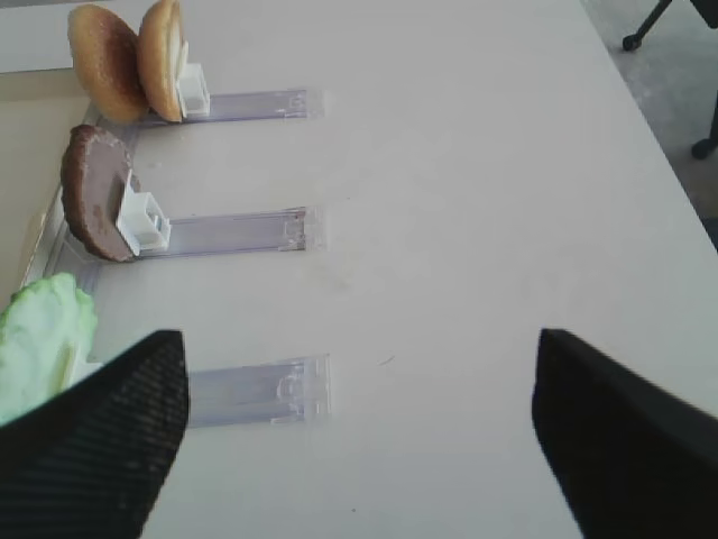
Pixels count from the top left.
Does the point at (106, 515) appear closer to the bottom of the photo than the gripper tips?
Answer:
Yes.
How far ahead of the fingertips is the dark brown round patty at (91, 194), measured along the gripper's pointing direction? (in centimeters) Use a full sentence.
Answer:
Depth-wise, along the approach, the dark brown round patty at (91, 194) lies in front of the fingers by 22.2 cm.
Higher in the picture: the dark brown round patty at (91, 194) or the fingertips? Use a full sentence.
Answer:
The dark brown round patty at (91, 194) is higher in the picture.
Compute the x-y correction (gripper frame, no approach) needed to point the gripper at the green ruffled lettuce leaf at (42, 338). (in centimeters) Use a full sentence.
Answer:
In the gripper's frame, pointing the fingers straight at the green ruffled lettuce leaf at (42, 338) calls for a shift of 15.5 cm left and 7.1 cm down.
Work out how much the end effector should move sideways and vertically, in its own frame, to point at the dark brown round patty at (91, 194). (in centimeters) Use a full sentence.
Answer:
Aligning the claw with the dark brown round patty at (91, 194) in the gripper's own frame takes 16.3 cm left and 2.3 cm down.
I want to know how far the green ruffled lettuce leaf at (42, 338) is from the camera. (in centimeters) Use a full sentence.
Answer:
The range from the camera to the green ruffled lettuce leaf at (42, 338) is 27.1 cm.
